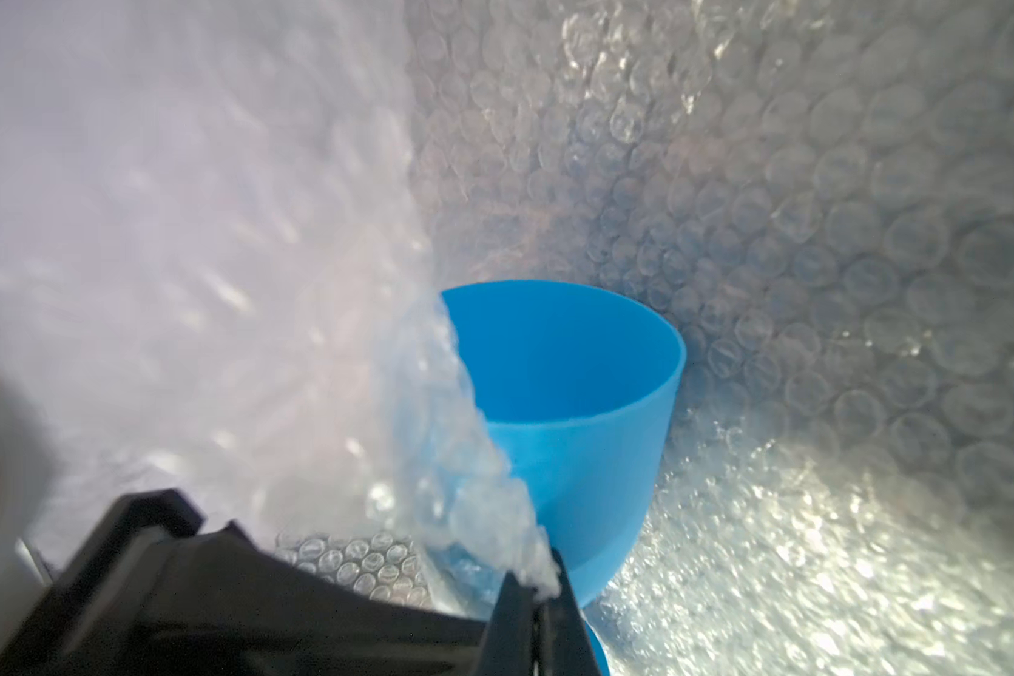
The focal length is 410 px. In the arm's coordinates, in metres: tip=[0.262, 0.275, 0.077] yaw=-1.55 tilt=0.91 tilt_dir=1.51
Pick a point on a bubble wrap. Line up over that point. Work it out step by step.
Bubble wrap: pixel (821, 168)
Spot straight below the gripper: (695, 460)
Error right in the picture: about 0.016 m
Error up in the picture: about 0.083 m
Picture right, in the arm's axes = (cos(yaw), sin(yaw)) = (cos(-1.55), sin(-1.55)) = (0.021, -1.000)
Picture up, in the arm's axes = (-sin(yaw), cos(yaw)) = (1.000, 0.021)
Move = error right * picture right + error up * picture up = 0.016 * (0.021, -1.000) + 0.083 * (1.000, 0.021) = (0.083, -0.014) m
New position = tip + move = (0.262, 0.275) + (0.083, -0.014) = (0.345, 0.261) m
Length of the move = sqrt(0.083^2 + (-0.014)^2) = 0.084 m
Lined up already (within 0.02 m)? 0.084 >= 0.02, so no
